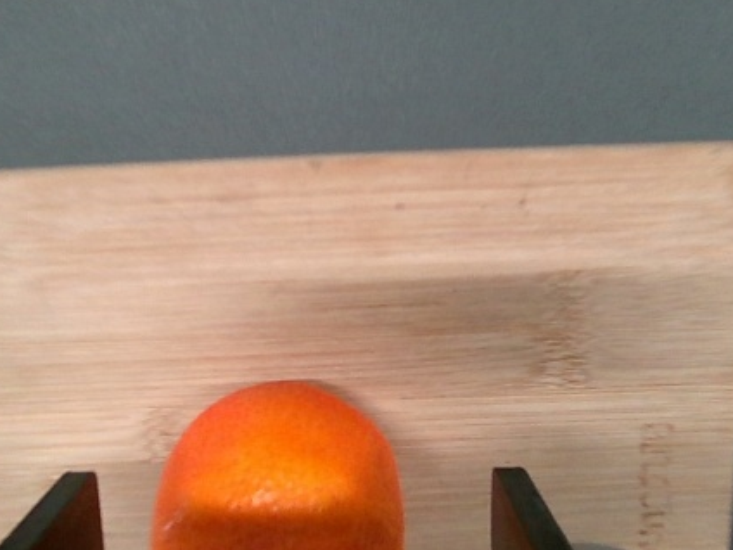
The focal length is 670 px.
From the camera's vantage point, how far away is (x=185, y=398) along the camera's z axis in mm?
204

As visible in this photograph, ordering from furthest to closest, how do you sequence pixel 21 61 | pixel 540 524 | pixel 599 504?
pixel 599 504, pixel 21 61, pixel 540 524

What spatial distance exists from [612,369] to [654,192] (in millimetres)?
54

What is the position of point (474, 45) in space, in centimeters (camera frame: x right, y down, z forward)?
(3.2, -6.8, 19.9)

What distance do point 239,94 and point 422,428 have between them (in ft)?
0.380

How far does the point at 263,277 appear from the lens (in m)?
0.197

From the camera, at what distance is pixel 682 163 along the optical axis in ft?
0.637

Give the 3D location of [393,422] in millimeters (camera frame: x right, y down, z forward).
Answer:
(8, 45, 208)

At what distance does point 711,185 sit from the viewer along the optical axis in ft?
0.642

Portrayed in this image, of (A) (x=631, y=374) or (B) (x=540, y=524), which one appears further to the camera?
(A) (x=631, y=374)

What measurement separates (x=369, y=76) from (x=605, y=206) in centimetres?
7.9

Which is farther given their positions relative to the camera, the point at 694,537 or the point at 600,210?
the point at 694,537

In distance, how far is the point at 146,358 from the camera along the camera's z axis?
201mm

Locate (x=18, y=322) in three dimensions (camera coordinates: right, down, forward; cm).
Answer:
(-10.5, 1.4, 19.7)

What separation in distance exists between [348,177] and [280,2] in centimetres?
5.5

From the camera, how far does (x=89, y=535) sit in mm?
143

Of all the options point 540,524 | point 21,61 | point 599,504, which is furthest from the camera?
point 599,504

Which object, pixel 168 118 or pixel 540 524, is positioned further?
pixel 168 118

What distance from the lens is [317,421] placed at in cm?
17.8

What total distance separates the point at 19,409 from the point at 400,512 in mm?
120

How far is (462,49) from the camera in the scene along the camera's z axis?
19.9cm

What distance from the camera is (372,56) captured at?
0.649 ft

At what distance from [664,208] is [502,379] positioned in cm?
6.9
